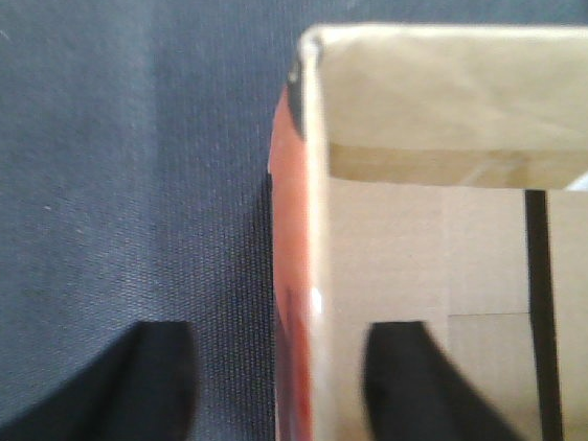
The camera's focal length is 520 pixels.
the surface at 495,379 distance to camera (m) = 0.250
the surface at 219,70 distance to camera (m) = 0.242
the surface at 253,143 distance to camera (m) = 0.243
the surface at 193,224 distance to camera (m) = 0.240
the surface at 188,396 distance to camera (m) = 0.089
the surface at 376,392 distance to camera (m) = 0.089
